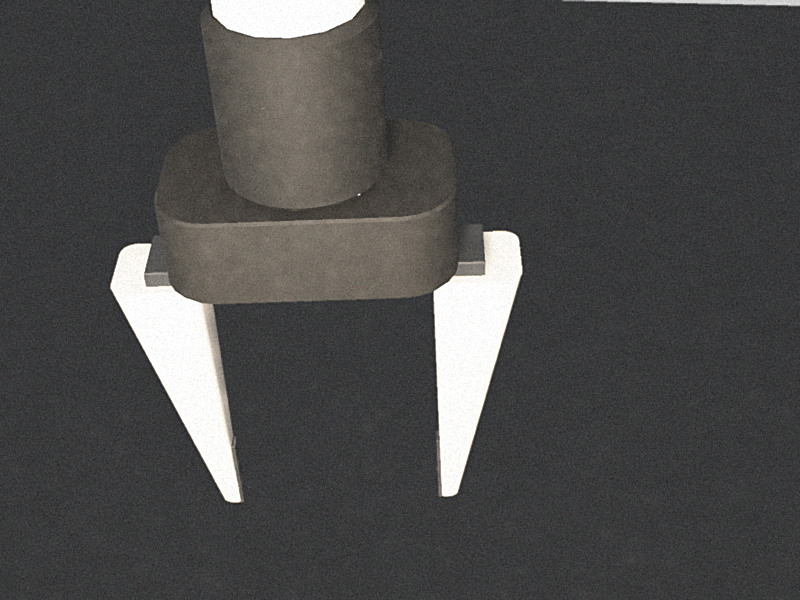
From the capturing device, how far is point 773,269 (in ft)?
9.483

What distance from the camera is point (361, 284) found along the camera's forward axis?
0.433 meters

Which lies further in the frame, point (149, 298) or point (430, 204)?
point (149, 298)

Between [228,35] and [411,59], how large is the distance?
3731 mm

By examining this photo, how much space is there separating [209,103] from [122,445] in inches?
63.92

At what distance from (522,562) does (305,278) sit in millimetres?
1706

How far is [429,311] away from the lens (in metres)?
2.747

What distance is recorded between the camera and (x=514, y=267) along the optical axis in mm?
458

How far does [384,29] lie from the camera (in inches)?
169.84

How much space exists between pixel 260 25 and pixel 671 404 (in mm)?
2144

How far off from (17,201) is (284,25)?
2970mm

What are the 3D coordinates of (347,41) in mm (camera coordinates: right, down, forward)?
(-15, -74, 391)

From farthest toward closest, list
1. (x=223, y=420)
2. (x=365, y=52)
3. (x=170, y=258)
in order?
1. (x=223, y=420)
2. (x=170, y=258)
3. (x=365, y=52)

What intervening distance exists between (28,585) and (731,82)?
2.594 m

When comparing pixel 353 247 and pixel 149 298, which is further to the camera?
pixel 149 298

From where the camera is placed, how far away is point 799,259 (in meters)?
2.929

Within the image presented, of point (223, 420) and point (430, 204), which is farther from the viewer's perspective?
point (223, 420)

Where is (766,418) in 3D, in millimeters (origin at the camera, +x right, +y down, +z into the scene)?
(650, 210, 2405)

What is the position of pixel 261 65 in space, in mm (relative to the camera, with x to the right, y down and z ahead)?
(-40, -67, 389)

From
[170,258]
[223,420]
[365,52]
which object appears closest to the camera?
[365,52]

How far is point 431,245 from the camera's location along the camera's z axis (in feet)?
1.401

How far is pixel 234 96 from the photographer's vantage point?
401mm

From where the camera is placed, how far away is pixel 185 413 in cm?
49.8
